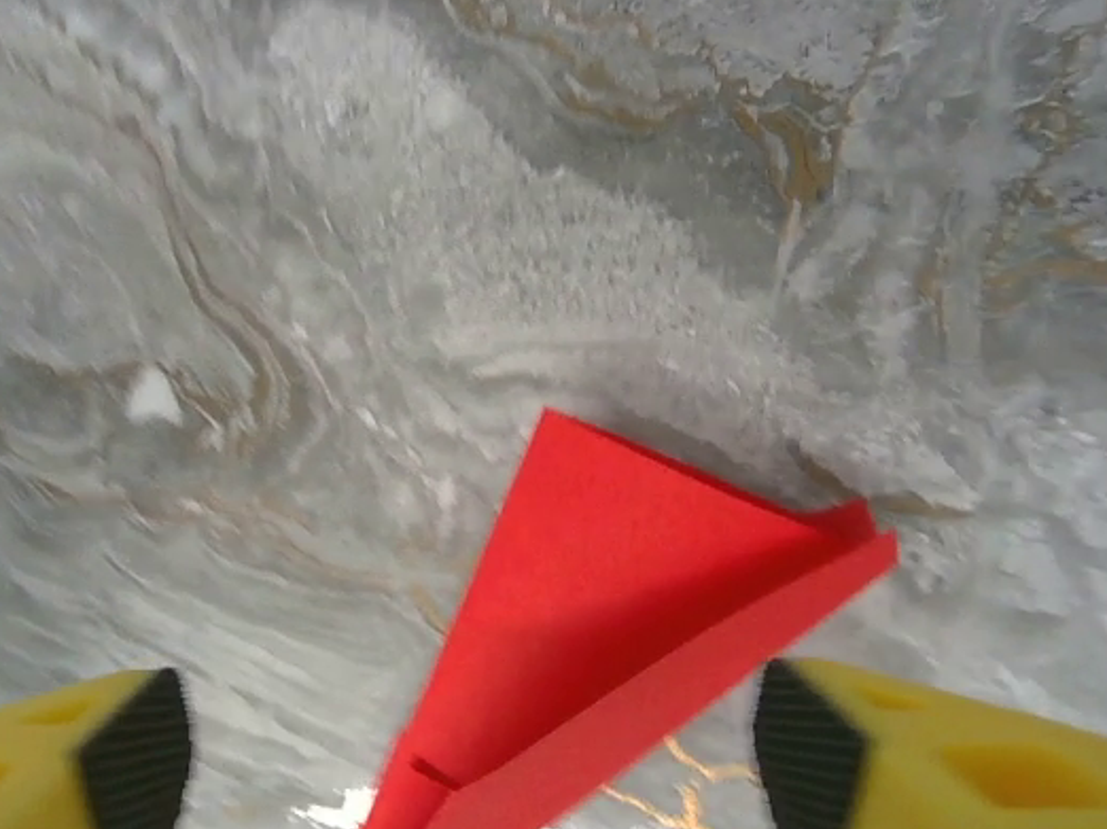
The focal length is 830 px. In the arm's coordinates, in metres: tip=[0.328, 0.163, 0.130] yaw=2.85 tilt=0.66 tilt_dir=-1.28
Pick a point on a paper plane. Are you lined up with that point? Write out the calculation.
Paper plane: pixel (630, 647)
Going straight down, the gripper lands at: (647, 583)
Error right in the image ≈ -0.005 m
Error up in the image ≈ -0.015 m
Image right, in the arm's axes = (cos(yaw), sin(yaw)) = (cos(2.85), sin(2.85)) = (-0.958, 0.287)
Image up, in the arm's axes = (-sin(yaw), cos(yaw)) = (-0.287, -0.958)
Move = error right · image right + error up · image up = -0.005 · (-0.958, 0.287) + (-0.015) · (-0.287, -0.958) = (0.009, 0.013) m
New position = tip + move = (0.328, 0.163) + (0.009, 0.013) = (0.337, 0.176) m
Length of the move = √(0.009² + 0.013²) = 0.016 m
Lined up (within 0.02 m)? 0.016 < 0.02, so yes
